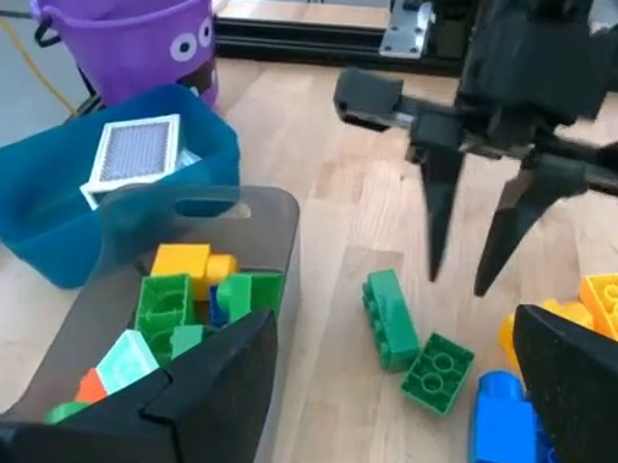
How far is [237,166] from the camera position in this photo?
40.2 cm

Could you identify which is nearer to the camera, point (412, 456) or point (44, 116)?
point (412, 456)

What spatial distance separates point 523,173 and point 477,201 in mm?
169

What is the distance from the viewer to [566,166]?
0.228 metres

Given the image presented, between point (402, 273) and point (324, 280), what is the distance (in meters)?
0.062

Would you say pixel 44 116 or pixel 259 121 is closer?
pixel 259 121

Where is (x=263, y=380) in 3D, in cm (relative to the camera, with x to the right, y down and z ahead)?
(-0.9, 3.0, 9.4)

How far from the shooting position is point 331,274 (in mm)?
372

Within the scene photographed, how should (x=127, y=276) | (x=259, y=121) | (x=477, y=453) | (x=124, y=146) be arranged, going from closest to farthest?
(x=477, y=453)
(x=127, y=276)
(x=124, y=146)
(x=259, y=121)

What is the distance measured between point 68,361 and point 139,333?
5.0 cm

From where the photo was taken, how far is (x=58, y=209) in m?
0.443

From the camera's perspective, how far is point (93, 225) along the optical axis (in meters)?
0.347

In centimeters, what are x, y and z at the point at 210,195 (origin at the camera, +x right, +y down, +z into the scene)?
(-6.9, -2.5, 33.6)

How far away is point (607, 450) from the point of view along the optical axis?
0.069 meters

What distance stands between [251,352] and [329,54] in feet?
1.815

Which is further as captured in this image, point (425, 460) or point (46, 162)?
point (46, 162)

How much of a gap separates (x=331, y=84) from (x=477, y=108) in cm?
35.4

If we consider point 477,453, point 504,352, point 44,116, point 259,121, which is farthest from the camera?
point 44,116

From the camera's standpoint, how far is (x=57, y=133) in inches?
16.64

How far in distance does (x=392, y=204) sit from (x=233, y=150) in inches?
5.72

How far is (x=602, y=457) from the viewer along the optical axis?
7.1cm

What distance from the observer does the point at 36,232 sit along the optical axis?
425mm

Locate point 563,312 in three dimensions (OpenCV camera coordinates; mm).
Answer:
(169, 54, 295)
